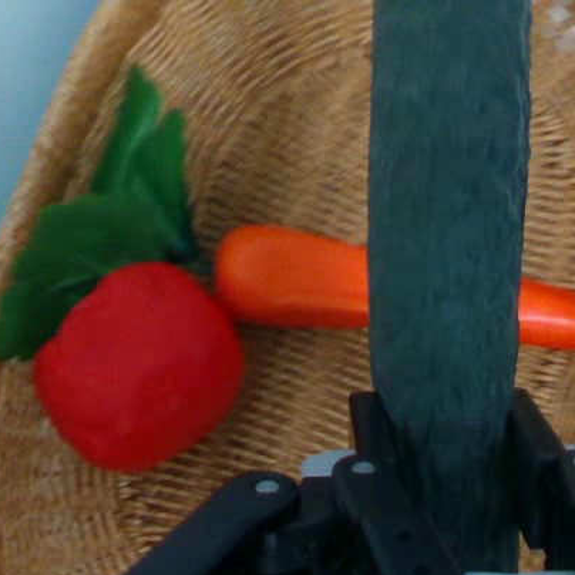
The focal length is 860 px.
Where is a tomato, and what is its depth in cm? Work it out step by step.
Location: (138, 373)
Endpoints: (69, 441), (213, 297)
Span in pixels = sqrt((213 - 69)^2 + (441 - 297)^2) = 204 px
Real span: about 7.5 cm
Depth = focal length * real span / span in pixels = 860 * 7.5 / 204 = 31.6 cm
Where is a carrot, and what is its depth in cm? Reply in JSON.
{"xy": [281, 276], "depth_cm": 33.8}
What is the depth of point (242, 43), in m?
0.377
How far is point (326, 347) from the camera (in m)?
0.362
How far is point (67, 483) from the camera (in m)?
0.349
